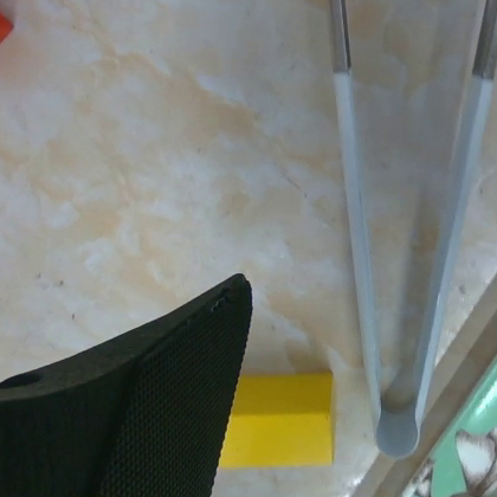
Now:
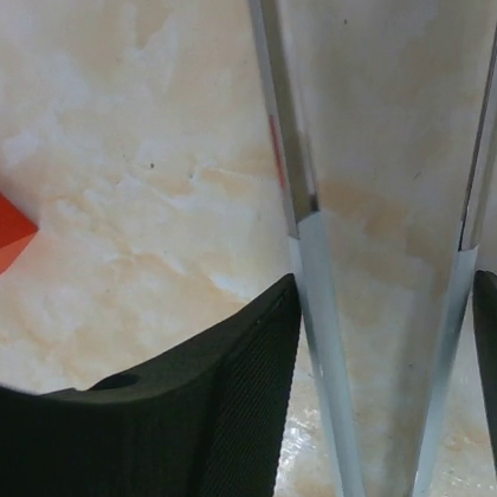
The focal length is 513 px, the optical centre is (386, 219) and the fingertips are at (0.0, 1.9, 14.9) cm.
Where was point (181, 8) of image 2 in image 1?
out of view
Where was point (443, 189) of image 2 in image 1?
out of view
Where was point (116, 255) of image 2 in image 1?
[99, 55]
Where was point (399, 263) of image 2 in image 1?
[377, 61]
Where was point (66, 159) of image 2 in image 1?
out of view
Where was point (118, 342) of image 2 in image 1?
[95, 153]
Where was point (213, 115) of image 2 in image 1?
out of view
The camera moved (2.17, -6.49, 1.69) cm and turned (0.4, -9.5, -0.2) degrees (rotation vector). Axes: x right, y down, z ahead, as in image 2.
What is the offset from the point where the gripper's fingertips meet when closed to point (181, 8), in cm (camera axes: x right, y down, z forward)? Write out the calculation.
In image 1: out of view, so can't triangulate
Estimated depth ≈ 13.8 cm
Right of the camera = (x - centre x) · depth / focal length = (181 - 386) · 13.8 / 513 = -5.5 cm
Down from the camera = (y - centre y) · depth / focal length = (8 - 219) · 13.8 / 513 = -5.7 cm
Offset = (right, down, depth) - fingertips = (-5.5, -5.7, 13.8) - (0.0, 1.9, 14.9) = (-5.5, -7.6, -1.1) cm
Would the fingertips close on that exact spot? no
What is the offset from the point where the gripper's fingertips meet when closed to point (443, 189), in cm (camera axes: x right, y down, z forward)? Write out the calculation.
In image 1: out of view, so can't triangulate
Estimated depth ≈ 14.5 cm
Right of the camera = (x - centre x) · depth / focal length = (443 - 386) · 14.5 / 513 = 1.6 cm
Down from the camera = (y - centre y) · depth / focal length = (189 - 219) · 14.5 / 513 = -0.8 cm
Offset = (right, down, depth) - fingertips = (1.6, -0.8, 14.5) - (0.0, 1.9, 14.9) = (1.6, -2.7, -0.4) cm
Would the fingertips close on that exact spot? no
